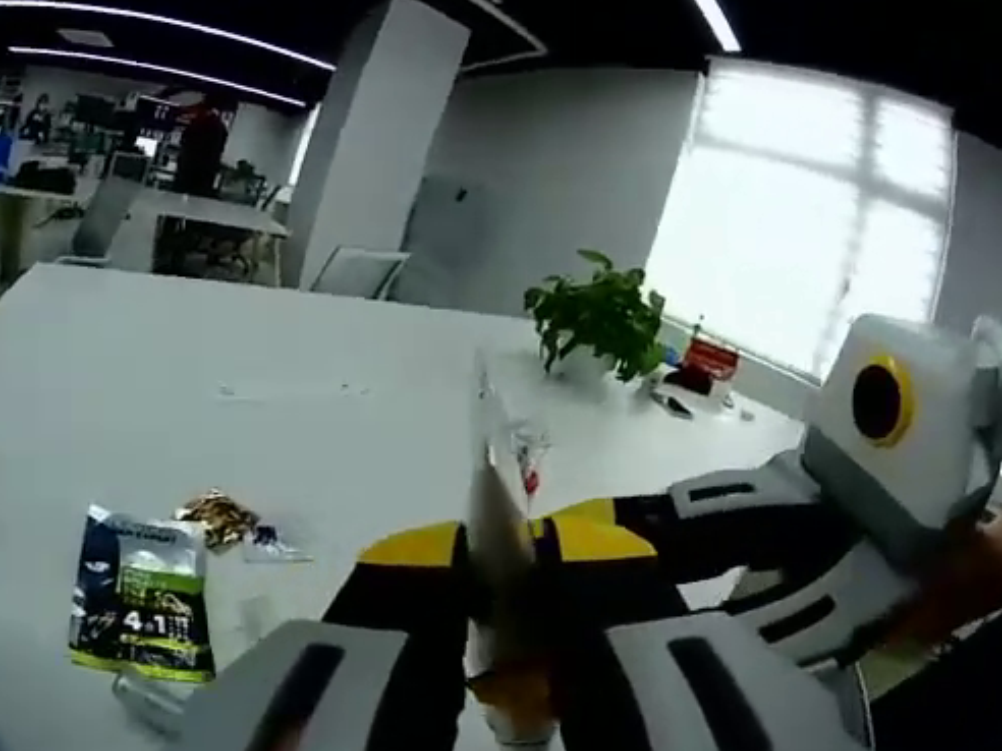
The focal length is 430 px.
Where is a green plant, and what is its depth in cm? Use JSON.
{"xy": [601, 314], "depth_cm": 102.3}
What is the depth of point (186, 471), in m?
0.335
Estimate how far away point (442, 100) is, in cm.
297.5
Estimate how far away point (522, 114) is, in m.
3.329
